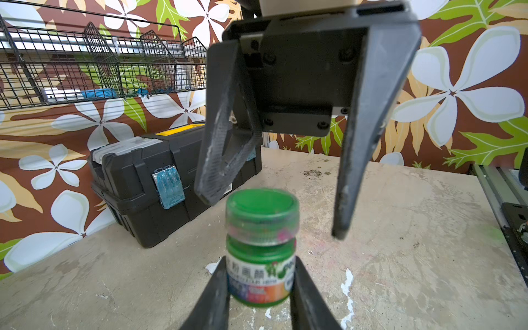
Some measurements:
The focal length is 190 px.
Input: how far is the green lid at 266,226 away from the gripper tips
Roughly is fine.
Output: I estimate 4 cm.
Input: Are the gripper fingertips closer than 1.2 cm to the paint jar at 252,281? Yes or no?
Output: No.
